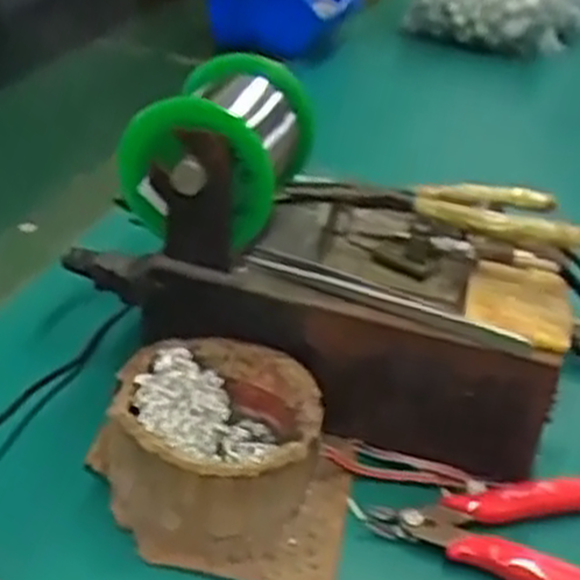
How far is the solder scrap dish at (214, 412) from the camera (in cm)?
38.5
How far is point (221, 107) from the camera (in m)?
0.393
